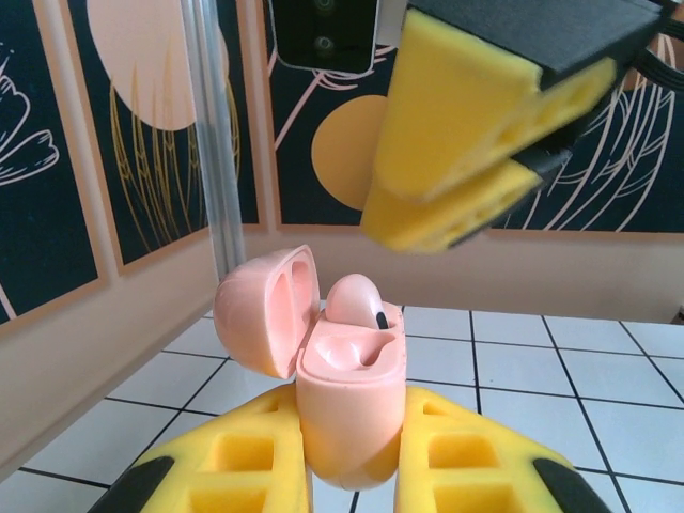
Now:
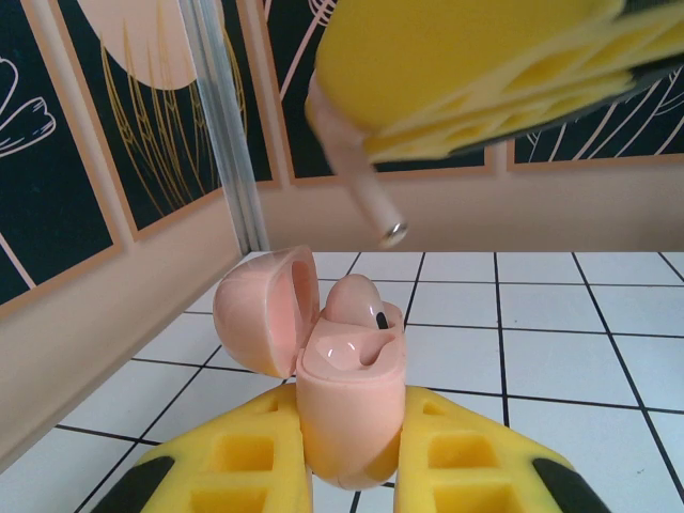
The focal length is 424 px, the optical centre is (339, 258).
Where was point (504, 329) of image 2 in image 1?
[481, 388]
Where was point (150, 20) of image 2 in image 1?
[158, 65]
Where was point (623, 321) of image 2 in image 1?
[591, 386]
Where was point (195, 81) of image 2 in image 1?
[193, 124]
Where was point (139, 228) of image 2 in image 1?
[125, 262]
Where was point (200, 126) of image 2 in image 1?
[194, 167]
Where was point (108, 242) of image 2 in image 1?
[93, 274]
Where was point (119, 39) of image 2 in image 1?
[128, 80]
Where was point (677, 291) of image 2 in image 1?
[637, 359]
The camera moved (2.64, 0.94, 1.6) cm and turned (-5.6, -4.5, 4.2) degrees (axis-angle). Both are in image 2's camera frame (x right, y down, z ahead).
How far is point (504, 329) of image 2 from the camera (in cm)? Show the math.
Match in image 1: (481, 388)
Lens distortion: small
Corrected for the turn = (481, 388) rotated by (5.6, 4.5, -4.2) degrees = (523, 335)
Shift in x = 523 − 504 = 19 px
Pixels from centre = 523 − 339 = 184 px
Depth = (focal length × move right − pixels from centre × move ahead) ÷ shift = (424 × 2.64 − 184 × 1.6) ÷ 19 = (1119.36 − 294.4) ÷ 19 = 824.96 ÷ 19 = 43.4 cm
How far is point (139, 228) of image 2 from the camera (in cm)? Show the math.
Match in image 1: (125, 262)
Lens distortion: small
Corrected for the turn = (125, 262) rotated by (5.6, 4.5, -4.2) degrees = (164, 235)
Shift in x = 164 − 139 = 25 px
Pixels from centre = 164 − 339 = -175 px
Depth = (focal length × move right − pixels from centre × move ahead) ÷ shift = (424 × 2.64 − (-175) × 1.6) ÷ 25 = (1119.36 − (-280)) ÷ 25 = 1399.36 ÷ 25 = 56.0 cm
